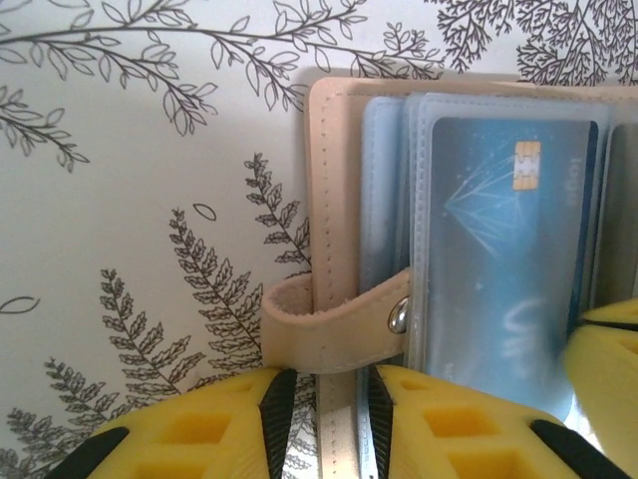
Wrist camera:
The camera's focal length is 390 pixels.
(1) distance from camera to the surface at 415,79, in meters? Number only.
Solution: 0.090
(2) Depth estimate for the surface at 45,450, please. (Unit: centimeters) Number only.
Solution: 7.9
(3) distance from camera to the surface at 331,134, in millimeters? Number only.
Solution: 82
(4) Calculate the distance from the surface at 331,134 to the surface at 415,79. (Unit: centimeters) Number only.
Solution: 2.6
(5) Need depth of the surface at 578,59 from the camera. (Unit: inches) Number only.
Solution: 4.0
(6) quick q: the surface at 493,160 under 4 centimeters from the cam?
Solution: No
